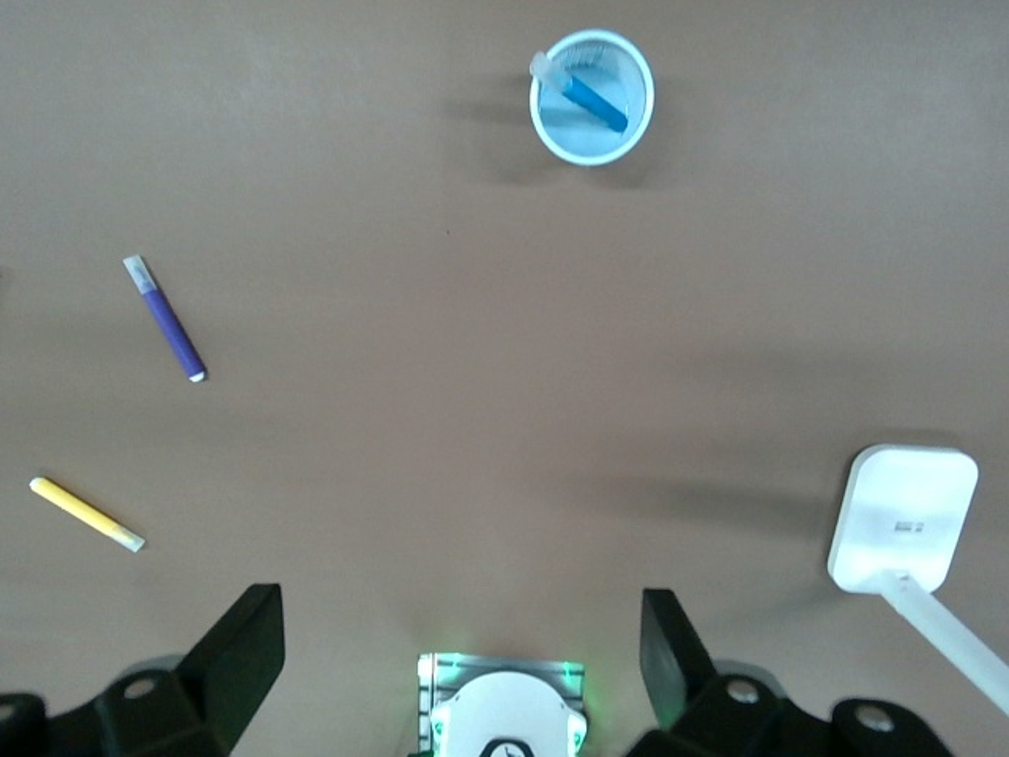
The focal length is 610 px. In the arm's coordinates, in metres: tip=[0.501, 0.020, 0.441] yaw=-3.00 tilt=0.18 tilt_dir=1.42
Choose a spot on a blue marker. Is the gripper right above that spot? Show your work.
Blue marker: at (544, 70)
Going straight down, the gripper lands at: (515, 313)
Error right in the picture ≈ 0.026 m
Error up in the picture ≈ 0.195 m
Picture right, in the arm's axes = (cos(yaw), sin(yaw)) = (cos(-3.00), sin(-3.00)) = (-0.990, -0.141)
Picture up, in the arm's axes = (-sin(yaw), cos(yaw)) = (0.141, -0.990)
Move = error right × picture right + error up × picture up = 0.026 × (-0.990, -0.141) + 0.195 × (0.141, -0.990) = (0.002, -0.197) m
New position = tip + move = (0.501, 0.020) + (0.002, -0.197) = (0.503, -0.177) m
Length of the move = √(0.002² + (-0.197)²) = 0.197 m
Lined up (within 0.02 m)? 0.197 ≥ 0.02, so no
